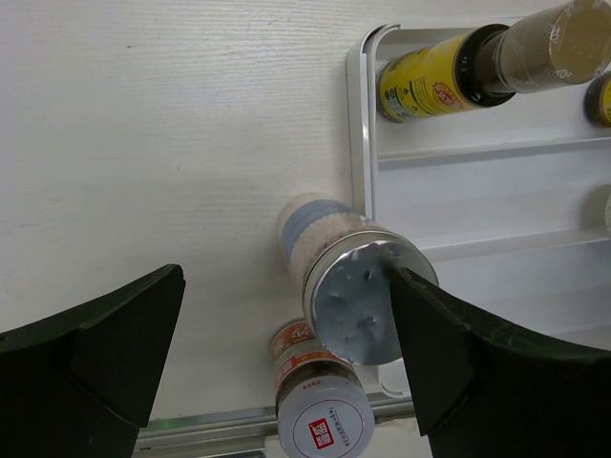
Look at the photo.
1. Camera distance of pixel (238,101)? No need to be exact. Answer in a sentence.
The z-distance from the camera to pixel (238,101) is 268 millimeters.
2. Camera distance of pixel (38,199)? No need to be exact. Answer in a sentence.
The z-distance from the camera to pixel (38,199) is 264 millimeters.
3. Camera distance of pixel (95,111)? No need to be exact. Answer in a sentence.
The z-distance from the camera to pixel (95,111) is 257 millimeters.
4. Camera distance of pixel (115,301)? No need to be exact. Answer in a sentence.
The z-distance from the camera to pixel (115,301) is 103 millimeters.
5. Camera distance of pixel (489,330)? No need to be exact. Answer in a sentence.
The z-distance from the camera to pixel (489,330) is 83 millimeters.
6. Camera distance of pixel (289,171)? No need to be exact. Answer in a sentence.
The z-distance from the camera to pixel (289,171) is 285 millimeters.
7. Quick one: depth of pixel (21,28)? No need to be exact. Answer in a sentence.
The camera is separated from pixel (21,28) by 240 millimeters.
